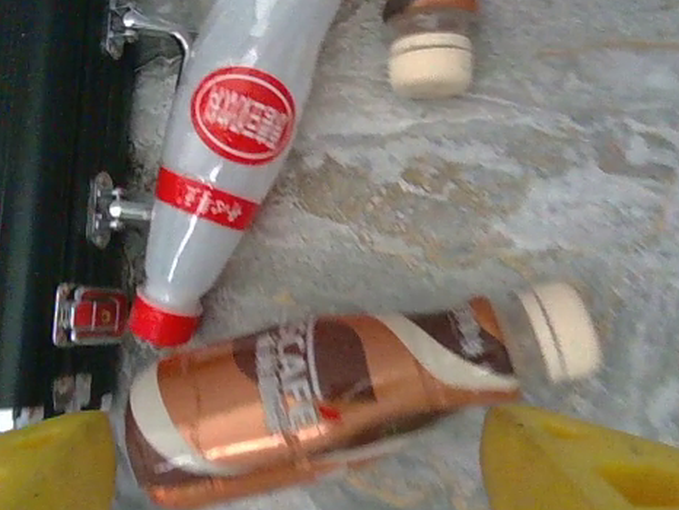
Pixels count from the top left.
Taking error as where the robot ended minus where it should be, in image x increasing rightward: if it should be at the copper bottle located at 319,402 but ended at the red cap located at 165,321, is the error positive or negative?
A. negative
B. positive
A
Turn this picture upside down. Is the copper bottle located at 319,402 then on the left or right of the red cap located at 165,321?
A. left
B. right
A
